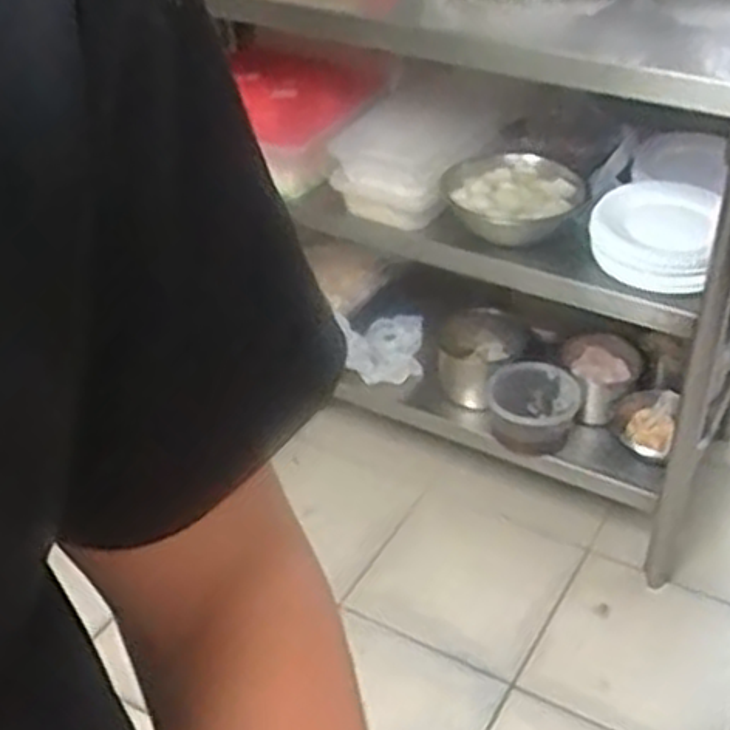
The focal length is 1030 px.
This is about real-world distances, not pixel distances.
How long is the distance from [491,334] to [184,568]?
60.17 inches

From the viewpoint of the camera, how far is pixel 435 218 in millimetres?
1576

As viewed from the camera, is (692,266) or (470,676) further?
(470,676)

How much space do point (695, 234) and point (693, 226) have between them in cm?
2.5

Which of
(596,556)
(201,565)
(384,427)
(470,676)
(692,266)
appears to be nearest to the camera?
(201,565)

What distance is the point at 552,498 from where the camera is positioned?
1.86m

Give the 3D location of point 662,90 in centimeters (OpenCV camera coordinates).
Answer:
(34.9, -32.1, 120.2)

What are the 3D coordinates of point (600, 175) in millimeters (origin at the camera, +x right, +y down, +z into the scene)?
(392, -314, 1706)

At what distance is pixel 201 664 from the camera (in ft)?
1.07

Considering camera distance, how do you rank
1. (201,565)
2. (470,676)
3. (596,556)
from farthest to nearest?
(596,556) → (470,676) → (201,565)

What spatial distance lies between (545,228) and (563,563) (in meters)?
0.61

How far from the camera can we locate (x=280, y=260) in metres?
0.30

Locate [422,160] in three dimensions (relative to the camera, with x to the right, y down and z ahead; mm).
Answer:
(89, -312, 1573)

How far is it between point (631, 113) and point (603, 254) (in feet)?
1.38

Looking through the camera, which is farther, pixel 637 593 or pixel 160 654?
pixel 637 593

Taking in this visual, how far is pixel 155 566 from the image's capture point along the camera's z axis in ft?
1.06

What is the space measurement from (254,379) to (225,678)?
4.03 inches

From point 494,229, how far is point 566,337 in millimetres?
353

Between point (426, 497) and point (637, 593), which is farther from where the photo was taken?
point (426, 497)

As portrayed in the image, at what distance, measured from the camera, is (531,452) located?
1675 millimetres

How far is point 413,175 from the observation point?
61.21 inches

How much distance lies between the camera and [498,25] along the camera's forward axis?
1.47 m

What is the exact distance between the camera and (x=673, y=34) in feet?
4.86
